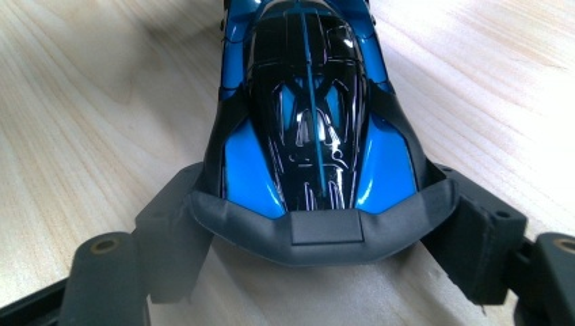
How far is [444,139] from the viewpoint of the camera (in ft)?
0.396

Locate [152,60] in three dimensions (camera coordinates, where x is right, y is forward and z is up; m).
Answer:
(-0.067, 0.148, 0.052)

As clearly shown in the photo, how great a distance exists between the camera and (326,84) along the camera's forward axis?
0.084 m

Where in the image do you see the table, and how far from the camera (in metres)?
(82,116), 0.131 metres

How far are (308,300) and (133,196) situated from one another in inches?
2.91

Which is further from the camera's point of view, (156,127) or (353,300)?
(156,127)

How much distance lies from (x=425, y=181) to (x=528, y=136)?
8.3 cm

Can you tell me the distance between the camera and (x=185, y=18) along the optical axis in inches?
6.48

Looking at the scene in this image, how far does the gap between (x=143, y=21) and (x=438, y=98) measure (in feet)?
0.527

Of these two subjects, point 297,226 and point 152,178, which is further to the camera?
point 152,178

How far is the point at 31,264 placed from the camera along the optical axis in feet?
0.325

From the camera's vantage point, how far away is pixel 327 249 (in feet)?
0.225

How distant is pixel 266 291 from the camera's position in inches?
3.67

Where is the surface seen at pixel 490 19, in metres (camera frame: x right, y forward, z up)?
(0.111, 0.159, 0.078)

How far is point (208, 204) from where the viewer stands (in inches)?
2.60

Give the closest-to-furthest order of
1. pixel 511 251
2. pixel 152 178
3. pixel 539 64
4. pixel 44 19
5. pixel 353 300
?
pixel 511 251 → pixel 353 300 → pixel 152 178 → pixel 539 64 → pixel 44 19

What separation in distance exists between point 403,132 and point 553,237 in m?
0.038

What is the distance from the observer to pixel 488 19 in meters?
0.159
